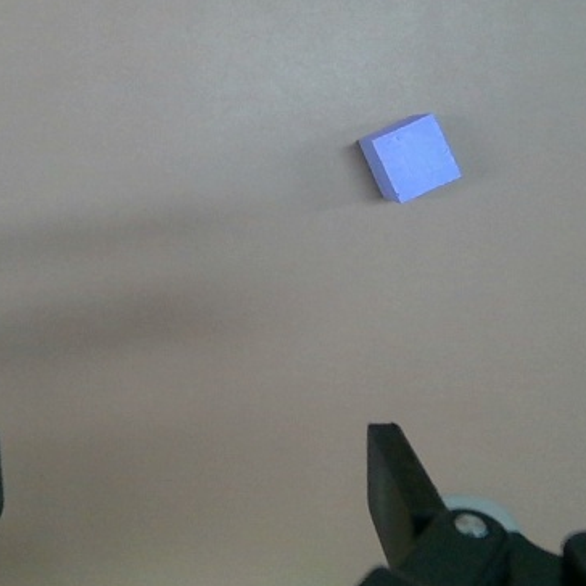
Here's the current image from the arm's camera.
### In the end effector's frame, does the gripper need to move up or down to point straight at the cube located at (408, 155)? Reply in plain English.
In the gripper frame, the vertical direction toward the cube located at (408, 155) is up.

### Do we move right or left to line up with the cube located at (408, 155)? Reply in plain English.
The cube located at (408, 155) is positioned to the gripper's right.

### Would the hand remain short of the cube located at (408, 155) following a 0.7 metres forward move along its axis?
no

